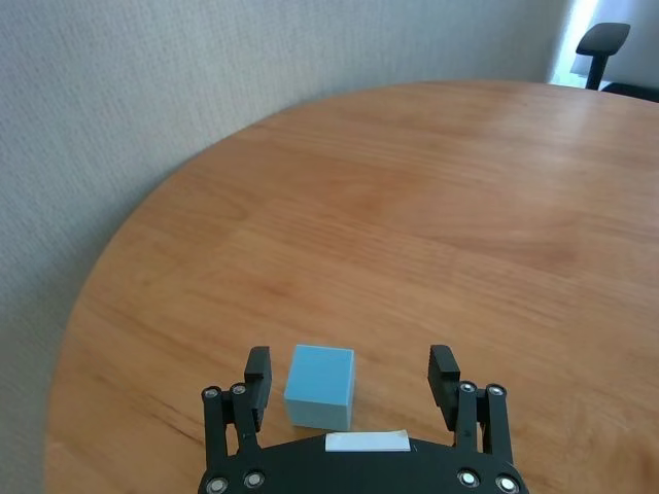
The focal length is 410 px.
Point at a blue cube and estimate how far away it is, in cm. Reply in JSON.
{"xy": [319, 391], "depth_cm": 19.0}
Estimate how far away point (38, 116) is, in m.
0.310
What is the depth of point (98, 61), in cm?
32.3
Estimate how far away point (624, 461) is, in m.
0.184
